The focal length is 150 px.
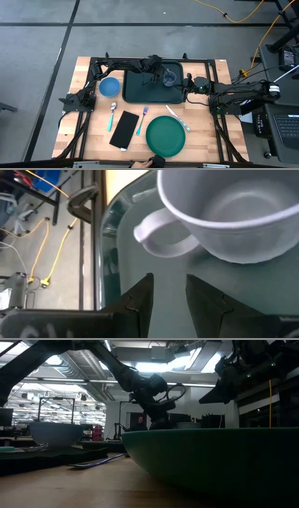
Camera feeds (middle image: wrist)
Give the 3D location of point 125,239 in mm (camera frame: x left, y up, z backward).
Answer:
(37, 23, -224)

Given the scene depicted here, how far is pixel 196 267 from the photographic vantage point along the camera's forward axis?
0.160 meters

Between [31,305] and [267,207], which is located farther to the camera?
[31,305]

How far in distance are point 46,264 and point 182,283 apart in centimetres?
252.4

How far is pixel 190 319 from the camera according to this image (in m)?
0.151

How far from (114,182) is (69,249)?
1.919 metres

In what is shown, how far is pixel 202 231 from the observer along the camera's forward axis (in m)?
0.085

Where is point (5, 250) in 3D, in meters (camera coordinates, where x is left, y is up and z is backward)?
(3.152, 0.109, -3.251)

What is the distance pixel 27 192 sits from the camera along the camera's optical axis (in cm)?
218.3

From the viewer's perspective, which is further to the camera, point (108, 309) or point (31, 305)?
point (31, 305)

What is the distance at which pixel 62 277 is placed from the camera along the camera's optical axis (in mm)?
1864

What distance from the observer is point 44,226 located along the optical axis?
8.260 feet

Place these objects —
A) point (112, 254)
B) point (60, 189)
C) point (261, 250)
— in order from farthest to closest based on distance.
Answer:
point (60, 189), point (112, 254), point (261, 250)

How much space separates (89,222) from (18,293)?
2887 millimetres

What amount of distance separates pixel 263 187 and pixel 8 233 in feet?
14.611

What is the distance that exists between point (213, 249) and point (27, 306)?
285.3cm

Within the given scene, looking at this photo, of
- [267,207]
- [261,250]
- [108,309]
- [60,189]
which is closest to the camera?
[108,309]

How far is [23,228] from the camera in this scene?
2.885 meters

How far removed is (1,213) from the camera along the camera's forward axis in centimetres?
263.8

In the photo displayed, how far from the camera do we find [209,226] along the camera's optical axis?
0.246ft

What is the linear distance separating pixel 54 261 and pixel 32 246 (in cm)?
92.5

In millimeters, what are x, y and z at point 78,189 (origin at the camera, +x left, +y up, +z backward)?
(1047, 962, -2177)

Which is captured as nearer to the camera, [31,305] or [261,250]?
[261,250]
